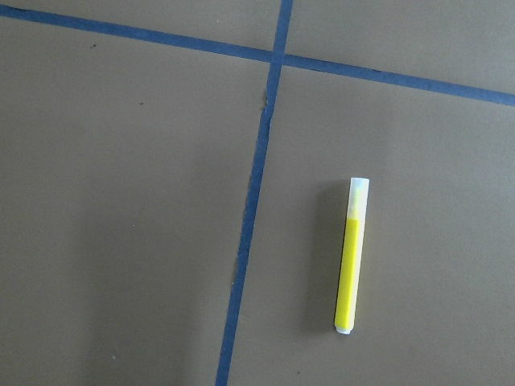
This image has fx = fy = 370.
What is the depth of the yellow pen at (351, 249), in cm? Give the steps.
Real size ≈ 13.3 cm
Edge pixels: (343, 333), (359, 177)
Apparent size = √((359 − 343)² + (333 − 177)²) = 157 px
Distance from the camera = focal length × real size ÷ apparent size = 370 × 13.3 ÷ 157 = 31.3 cm
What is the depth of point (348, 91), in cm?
33.1
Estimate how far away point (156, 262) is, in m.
0.323
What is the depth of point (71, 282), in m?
0.321
